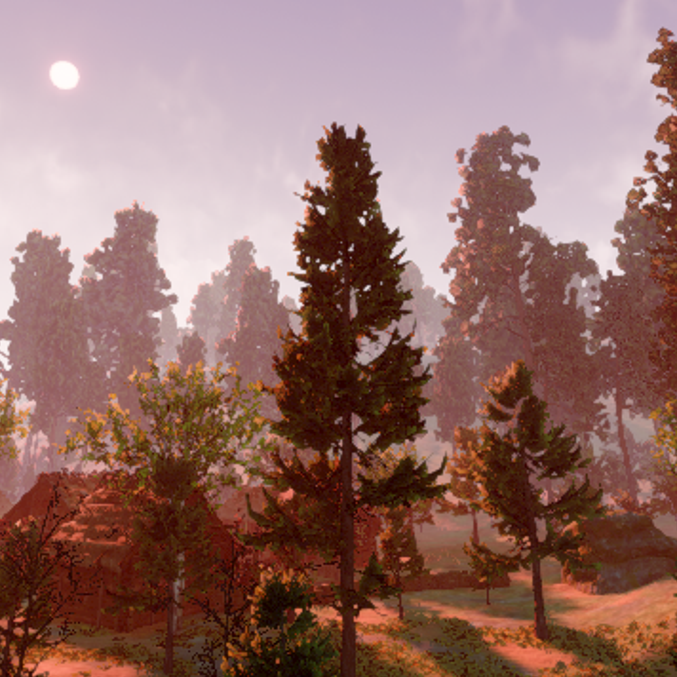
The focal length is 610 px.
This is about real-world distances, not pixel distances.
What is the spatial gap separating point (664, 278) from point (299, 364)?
45167mm

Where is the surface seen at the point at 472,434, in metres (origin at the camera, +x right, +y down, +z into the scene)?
(13.04, 9.19, 61.63)

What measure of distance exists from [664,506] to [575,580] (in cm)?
2917

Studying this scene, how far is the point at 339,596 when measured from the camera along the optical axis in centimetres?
2307

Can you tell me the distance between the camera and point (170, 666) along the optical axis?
26517 millimetres

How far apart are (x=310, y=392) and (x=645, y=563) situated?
90.1 feet

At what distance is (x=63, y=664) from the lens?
2763 cm

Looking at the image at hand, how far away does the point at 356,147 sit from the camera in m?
27.6

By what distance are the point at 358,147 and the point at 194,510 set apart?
18092mm

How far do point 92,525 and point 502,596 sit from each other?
89.8 ft

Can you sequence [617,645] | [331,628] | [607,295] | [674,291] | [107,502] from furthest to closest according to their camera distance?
1. [607,295]
2. [674,291]
3. [107,502]
4. [331,628]
5. [617,645]

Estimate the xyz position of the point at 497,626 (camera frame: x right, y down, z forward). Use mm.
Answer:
(8556, 15556, 35044)

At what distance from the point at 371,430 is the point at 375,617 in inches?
637

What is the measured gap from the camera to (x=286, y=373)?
26005 mm

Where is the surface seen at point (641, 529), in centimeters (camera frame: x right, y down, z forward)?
(1969, 1227, 4178)

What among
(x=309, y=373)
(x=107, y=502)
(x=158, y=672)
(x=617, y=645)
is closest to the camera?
(x=309, y=373)

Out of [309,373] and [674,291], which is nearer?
[309,373]

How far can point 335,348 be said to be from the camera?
2534 cm

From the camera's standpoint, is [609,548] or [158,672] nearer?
[158,672]

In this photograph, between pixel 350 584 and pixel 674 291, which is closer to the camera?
pixel 350 584

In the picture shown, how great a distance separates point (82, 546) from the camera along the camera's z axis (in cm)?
3644

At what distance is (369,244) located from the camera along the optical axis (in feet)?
88.2

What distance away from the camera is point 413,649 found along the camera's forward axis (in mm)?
31646
